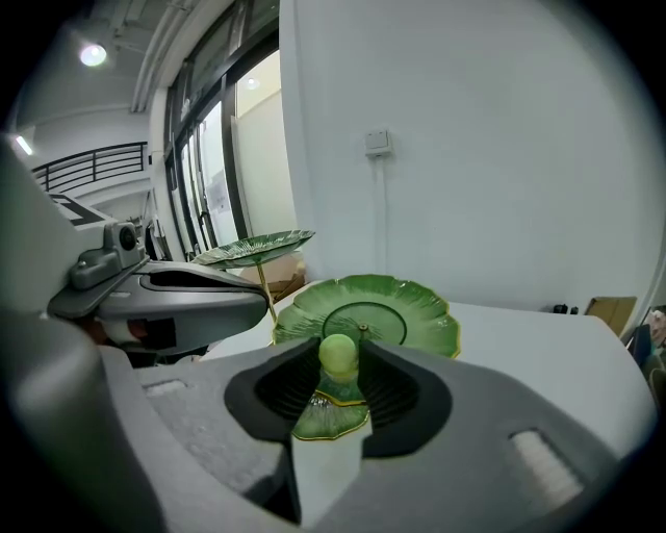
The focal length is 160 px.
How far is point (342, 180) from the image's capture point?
53.2 cm

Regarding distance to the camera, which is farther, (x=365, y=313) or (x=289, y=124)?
(x=289, y=124)

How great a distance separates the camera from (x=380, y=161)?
0.457 meters

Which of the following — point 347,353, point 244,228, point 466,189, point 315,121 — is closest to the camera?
point 347,353

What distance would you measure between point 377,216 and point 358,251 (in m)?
0.154

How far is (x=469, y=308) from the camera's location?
375 mm

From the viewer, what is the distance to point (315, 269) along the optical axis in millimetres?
714

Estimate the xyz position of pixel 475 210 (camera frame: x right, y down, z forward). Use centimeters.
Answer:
(42.9, -16.2, 38.2)

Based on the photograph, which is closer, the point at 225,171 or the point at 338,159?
the point at 338,159

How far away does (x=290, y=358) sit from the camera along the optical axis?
75 mm

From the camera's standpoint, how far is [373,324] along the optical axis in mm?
186

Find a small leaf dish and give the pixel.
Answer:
[331,415]

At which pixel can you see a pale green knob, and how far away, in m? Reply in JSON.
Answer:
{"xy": [338, 354], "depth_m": 0.105}

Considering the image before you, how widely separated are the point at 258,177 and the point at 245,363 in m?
1.376

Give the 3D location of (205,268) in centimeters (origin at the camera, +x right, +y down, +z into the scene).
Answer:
(-10.8, 0.4, 10.8)

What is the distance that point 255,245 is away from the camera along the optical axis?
251mm

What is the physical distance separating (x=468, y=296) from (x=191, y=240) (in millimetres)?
3241

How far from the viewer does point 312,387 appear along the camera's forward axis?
3.64 inches

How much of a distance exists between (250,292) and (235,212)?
4.861ft
